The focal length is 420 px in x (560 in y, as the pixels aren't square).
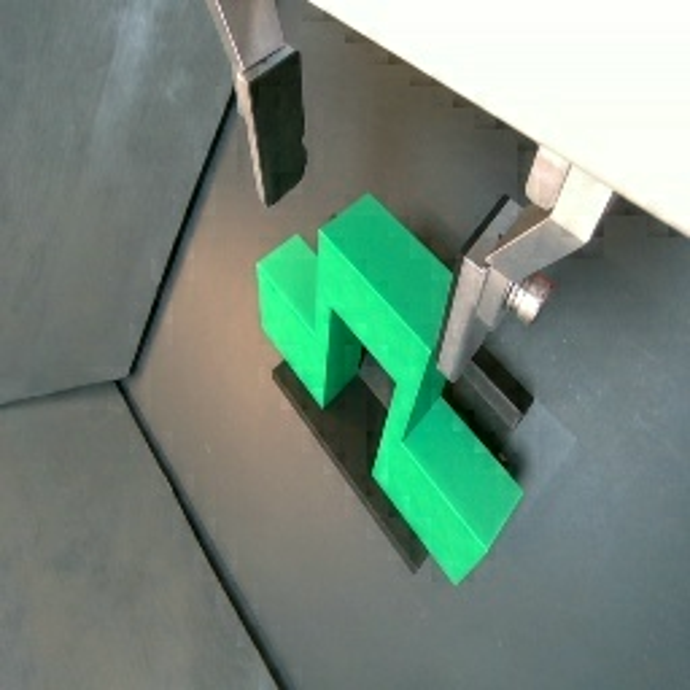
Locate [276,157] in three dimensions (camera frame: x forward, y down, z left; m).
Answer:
(0.154, -0.051, 0.022)

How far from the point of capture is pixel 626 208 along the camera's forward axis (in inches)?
7.81

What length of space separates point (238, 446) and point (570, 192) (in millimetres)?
286

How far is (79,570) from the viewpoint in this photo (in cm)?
32.9

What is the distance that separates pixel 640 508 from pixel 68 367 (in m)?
0.429

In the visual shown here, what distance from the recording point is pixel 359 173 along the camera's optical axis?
0.887 ft

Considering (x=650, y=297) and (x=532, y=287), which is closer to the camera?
(x=532, y=287)

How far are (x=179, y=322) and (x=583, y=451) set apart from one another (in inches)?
12.02

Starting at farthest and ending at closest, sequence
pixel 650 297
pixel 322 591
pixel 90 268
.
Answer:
1. pixel 90 268
2. pixel 322 591
3. pixel 650 297

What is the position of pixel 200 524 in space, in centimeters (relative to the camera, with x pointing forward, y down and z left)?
(35.2, 11.3, 11.5)

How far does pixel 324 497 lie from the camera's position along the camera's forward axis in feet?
0.943

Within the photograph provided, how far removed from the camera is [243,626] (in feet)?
1.043

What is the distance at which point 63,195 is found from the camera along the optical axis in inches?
12.93

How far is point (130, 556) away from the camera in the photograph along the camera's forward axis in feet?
1.100

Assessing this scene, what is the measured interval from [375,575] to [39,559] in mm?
271

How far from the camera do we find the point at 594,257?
0.673ft

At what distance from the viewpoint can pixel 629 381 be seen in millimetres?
199

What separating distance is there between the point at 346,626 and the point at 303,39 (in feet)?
0.994

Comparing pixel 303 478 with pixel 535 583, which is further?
pixel 303 478

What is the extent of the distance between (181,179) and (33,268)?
138 millimetres

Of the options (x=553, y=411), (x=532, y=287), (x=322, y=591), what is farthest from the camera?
(x=322, y=591)

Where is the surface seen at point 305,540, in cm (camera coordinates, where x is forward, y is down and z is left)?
(29.6, 10.4, 2.2)
